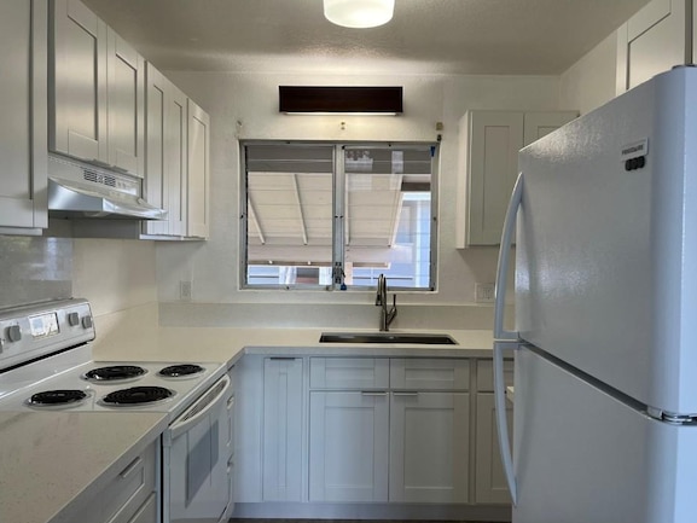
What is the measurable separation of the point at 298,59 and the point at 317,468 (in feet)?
7.37

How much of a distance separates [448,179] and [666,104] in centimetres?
245

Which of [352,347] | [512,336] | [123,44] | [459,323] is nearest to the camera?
[512,336]

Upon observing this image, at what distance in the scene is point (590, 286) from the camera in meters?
0.92

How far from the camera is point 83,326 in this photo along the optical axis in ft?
6.62

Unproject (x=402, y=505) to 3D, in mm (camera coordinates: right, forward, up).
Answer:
(286, 2590, -1282)

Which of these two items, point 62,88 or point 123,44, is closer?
point 62,88

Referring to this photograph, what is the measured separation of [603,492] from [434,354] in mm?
1630

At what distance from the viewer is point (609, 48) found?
8.33 ft

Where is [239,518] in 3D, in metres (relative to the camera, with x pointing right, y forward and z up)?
(-0.57, 2.60, -1.36)

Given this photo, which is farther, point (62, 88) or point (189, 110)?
point (189, 110)

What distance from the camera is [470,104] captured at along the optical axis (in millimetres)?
3141

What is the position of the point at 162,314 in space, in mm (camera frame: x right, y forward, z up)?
(-1164, 3106, -333)

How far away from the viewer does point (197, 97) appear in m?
3.14

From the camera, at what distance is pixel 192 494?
1.67 metres

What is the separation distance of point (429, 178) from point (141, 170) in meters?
1.83

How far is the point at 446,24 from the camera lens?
240 centimetres

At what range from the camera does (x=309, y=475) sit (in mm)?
2544

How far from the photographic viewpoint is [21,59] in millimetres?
1297

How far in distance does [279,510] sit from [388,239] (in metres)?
1.72

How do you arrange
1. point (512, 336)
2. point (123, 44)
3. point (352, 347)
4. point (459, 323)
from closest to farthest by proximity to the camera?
point (512, 336), point (123, 44), point (352, 347), point (459, 323)

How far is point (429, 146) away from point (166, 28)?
1.65 m

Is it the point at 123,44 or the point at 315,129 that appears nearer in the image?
the point at 123,44
